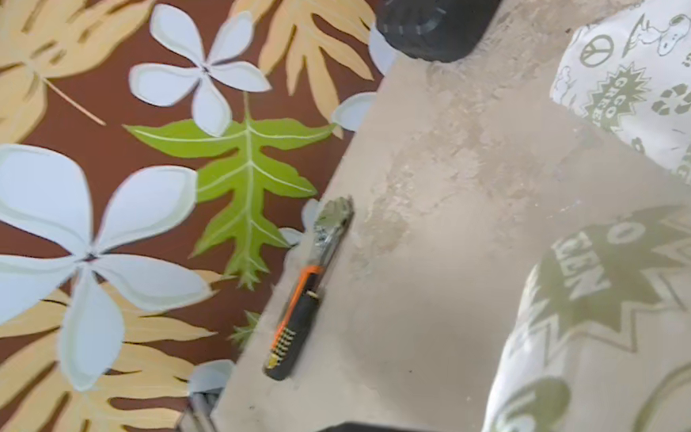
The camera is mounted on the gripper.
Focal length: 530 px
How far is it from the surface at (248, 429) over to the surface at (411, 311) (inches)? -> About 10.4 inches.
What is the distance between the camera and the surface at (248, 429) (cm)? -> About 68.3 centimetres.
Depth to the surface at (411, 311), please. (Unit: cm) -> About 53.4 centimetres.
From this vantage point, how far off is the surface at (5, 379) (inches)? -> About 27.2 inches.
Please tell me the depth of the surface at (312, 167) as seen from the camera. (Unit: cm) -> About 78.5 centimetres.
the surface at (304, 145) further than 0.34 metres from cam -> Yes.
